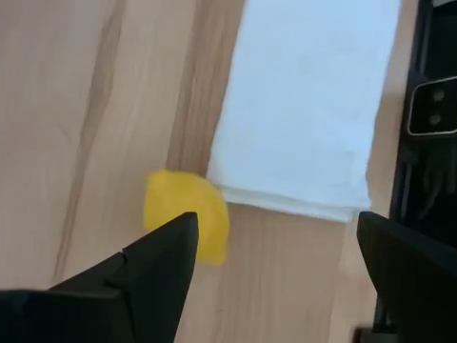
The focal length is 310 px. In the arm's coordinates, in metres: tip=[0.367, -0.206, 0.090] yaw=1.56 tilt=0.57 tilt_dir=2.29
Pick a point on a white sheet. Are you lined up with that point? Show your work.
White sheet: pixel (303, 105)
Spot straight below the gripper: (220, 212)
Error right in the picture: about 0.067 m
Error up in the picture: about 0.070 m
Picture right, in the arm's axes = (cos(yaw), sin(yaw)) = (cos(1.56), sin(1.56)) = (0.011, 1.000)
Picture up, in the arm's axes = (-sin(yaw), cos(yaw)) = (-1.000, 0.011)
Move = error right * picture right + error up * picture up = 0.067 * (0.011, 1.000) + 0.070 * (-1.000, 0.011) = (-0.069, 0.068) m
Target = tip + move = (0.367, -0.206) + (-0.069, 0.068) = (0.298, -0.138) m
Distance to move = sqrt((-0.069)^2 + 0.068^2) = 0.097 m
Lined up (within 0.02 m)? 0.097 >= 0.02, so no
